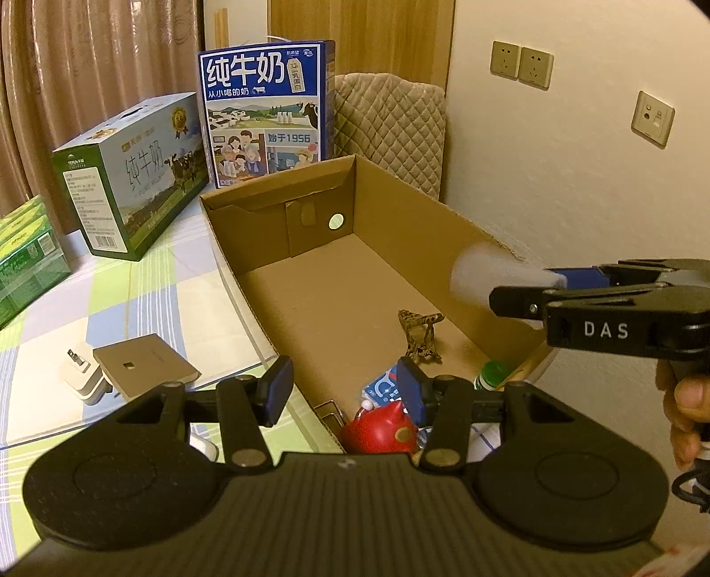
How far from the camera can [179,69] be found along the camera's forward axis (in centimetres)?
104.2

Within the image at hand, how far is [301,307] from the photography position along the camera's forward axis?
39.2 cm

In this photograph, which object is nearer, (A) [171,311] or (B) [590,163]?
(A) [171,311]

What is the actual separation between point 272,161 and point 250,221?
225mm

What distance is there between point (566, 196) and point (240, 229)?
0.69 m

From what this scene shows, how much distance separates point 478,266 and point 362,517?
191 millimetres

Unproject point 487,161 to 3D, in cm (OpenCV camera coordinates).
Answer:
(37.2, -32.2, 78.5)

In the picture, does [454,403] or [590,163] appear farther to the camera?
[590,163]

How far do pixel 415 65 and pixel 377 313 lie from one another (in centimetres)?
67.0

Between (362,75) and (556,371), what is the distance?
895 millimetres

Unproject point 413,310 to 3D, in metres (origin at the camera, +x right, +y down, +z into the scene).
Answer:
(0.079, 0.033, 0.391)

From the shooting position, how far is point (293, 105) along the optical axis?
1.590 feet

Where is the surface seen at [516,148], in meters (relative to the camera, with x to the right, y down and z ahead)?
(0.415, -0.329, 0.691)

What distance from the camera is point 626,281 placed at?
0.16m

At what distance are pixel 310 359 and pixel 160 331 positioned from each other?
19.0cm

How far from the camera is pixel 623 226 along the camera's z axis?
0.51 m

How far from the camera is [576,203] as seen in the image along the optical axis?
602mm

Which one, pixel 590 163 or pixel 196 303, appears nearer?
pixel 196 303

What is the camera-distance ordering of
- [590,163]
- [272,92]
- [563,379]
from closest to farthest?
[272,92] → [590,163] → [563,379]

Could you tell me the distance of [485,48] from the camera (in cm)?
62.5

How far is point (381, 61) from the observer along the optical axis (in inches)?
25.42

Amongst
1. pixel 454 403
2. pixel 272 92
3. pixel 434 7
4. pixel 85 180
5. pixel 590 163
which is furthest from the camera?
pixel 434 7

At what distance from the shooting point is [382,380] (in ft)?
0.93
